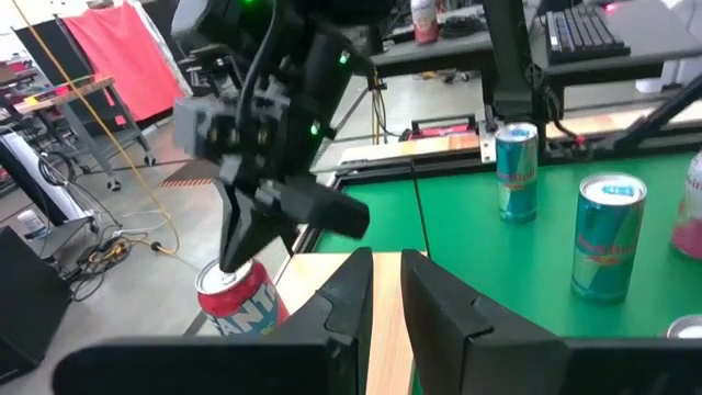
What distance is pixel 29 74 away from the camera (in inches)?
151.33

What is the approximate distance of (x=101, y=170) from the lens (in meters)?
4.044

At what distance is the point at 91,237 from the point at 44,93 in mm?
1425

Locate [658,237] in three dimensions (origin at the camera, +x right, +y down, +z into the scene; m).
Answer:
(0.372, 0.045, 0.429)

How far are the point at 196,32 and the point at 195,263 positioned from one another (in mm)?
2186

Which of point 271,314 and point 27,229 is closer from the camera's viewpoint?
point 271,314

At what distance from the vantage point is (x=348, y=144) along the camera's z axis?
305.2 centimetres

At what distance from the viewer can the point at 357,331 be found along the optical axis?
60mm

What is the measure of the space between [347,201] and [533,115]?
46.4cm

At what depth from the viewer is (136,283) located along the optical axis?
2.150m

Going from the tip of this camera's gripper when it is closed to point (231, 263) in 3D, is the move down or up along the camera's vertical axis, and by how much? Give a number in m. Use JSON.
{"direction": "down", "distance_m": 0.032}

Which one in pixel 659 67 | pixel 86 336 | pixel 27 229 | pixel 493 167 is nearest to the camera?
pixel 493 167

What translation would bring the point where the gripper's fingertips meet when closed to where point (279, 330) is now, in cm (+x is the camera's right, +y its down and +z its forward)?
(-2.3, 0.3, -5.0)

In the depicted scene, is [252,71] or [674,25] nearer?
[252,71]

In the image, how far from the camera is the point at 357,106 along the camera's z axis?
3.737 m

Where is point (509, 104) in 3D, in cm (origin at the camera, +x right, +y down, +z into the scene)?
(24.9, -15.4, 56.6)

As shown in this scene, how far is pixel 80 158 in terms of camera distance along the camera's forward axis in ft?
12.944

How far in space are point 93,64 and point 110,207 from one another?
89.64 inches

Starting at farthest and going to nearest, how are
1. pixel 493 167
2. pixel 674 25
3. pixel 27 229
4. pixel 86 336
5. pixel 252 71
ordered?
pixel 27 229 → pixel 86 336 → pixel 674 25 → pixel 493 167 → pixel 252 71

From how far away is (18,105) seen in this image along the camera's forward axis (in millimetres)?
2885

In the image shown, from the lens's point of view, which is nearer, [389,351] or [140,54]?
[389,351]

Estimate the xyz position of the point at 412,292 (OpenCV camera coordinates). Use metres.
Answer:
(0.015, 0.023, 0.088)

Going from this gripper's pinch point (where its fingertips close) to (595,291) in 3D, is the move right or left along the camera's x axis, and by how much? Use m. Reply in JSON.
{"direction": "right", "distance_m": 0.245}

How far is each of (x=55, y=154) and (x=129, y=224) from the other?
93.9 cm

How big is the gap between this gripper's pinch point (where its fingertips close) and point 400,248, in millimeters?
438

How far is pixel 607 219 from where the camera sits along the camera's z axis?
0.324 metres

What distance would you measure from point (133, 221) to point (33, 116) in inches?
56.06
